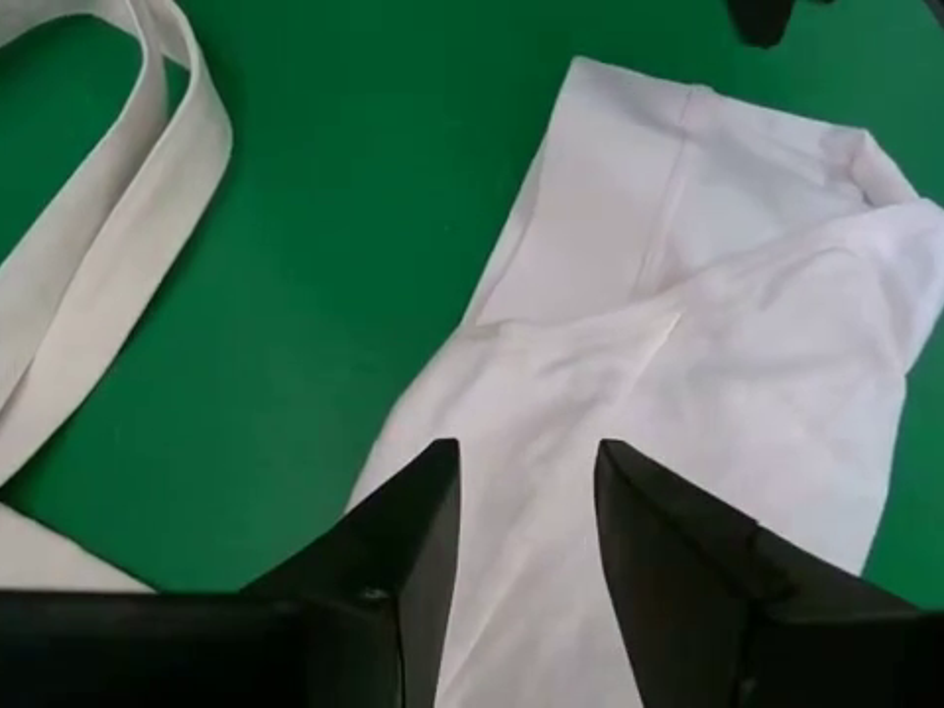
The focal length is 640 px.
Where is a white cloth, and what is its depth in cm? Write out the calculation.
Pixel: (726, 266)
Edge pixels: (461, 328), (875, 524)
Span in the image = √((875 − 461)² + (524 − 328)²) = 458 px
Real span ≈ 12.7 cm
Distance = focal length × real span ÷ span in the image = 640 × 12.7 ÷ 458 = 17.7 cm
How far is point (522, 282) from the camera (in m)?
0.206
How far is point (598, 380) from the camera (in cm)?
19.1
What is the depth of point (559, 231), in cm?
20.9
